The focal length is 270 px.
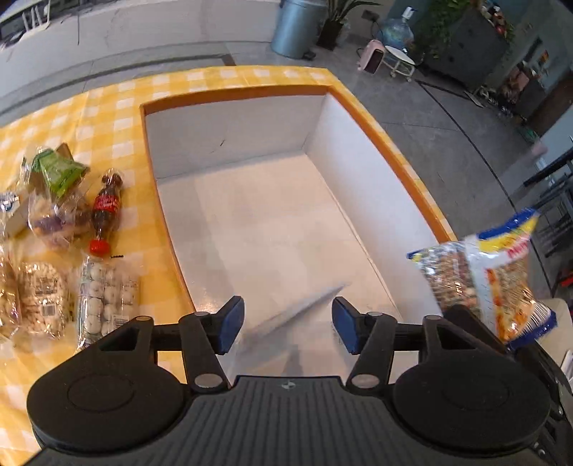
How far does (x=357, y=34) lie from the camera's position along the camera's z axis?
1.668m

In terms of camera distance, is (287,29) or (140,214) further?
(287,29)

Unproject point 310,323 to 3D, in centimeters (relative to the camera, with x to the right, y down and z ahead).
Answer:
(2.0, 7.9, 24.4)

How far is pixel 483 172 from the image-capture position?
1343mm

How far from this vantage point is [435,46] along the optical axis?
163.0 centimetres

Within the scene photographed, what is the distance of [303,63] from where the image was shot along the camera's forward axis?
1.280 meters

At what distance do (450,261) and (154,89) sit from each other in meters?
0.441

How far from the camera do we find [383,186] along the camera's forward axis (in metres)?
0.251

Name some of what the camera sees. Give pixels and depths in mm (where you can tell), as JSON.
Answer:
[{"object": "blurred white packet", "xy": [299, 310], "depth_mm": 248}, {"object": "yellow checked table", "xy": [118, 104], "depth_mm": 304}, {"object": "box", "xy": [376, 143], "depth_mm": 240}, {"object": "chip bag", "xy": [494, 272]}]

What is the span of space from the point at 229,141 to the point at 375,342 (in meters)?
0.245

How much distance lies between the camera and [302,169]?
325mm

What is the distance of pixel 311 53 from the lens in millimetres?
1312

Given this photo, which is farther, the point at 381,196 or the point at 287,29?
the point at 287,29

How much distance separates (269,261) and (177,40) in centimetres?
151.5

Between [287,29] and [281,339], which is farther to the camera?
[287,29]

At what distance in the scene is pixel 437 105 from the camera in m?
1.599

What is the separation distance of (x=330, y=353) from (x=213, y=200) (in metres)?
0.195

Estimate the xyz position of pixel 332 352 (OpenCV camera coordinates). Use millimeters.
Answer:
(42, 108, 237)
